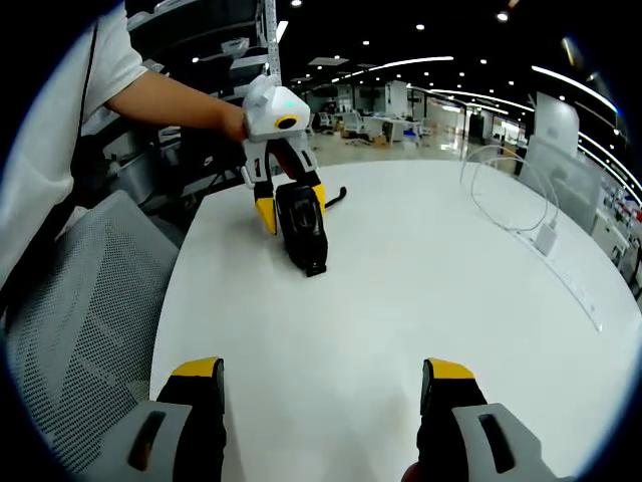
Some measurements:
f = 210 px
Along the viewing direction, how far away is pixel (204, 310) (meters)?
It's 0.204 m away.
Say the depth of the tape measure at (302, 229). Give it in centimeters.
The camera is 22.2 cm from the tape measure at (302, 229).
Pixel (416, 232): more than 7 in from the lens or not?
Yes
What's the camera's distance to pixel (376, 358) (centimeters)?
Looks like 15.7 cm.
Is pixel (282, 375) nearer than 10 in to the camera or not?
Yes
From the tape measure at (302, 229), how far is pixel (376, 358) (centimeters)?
roughly 14.6 cm
